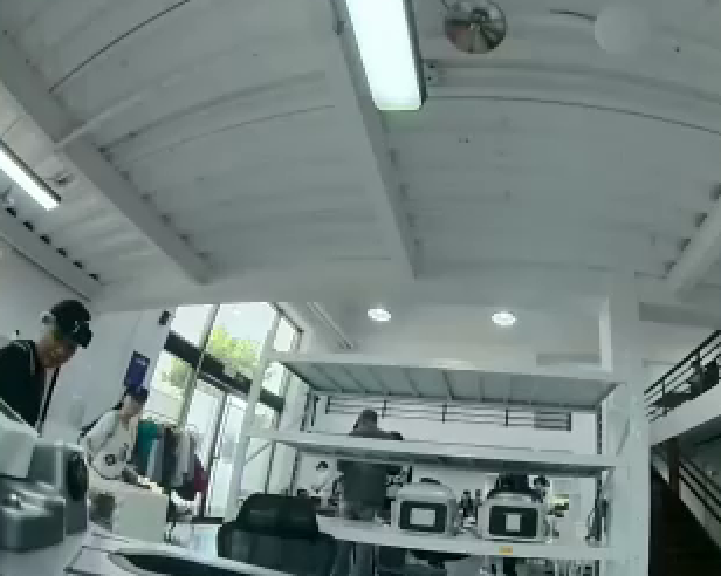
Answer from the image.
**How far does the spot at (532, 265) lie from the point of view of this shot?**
Around 2.41 m

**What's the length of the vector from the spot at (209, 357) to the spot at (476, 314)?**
Around 3.89 m

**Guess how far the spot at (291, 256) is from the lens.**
Around 3.07 m

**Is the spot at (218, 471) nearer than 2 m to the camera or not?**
No

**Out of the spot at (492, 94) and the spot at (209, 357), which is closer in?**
The spot at (492, 94)

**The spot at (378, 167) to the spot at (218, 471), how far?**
Around 4.85 m

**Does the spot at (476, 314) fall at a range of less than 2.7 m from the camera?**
No

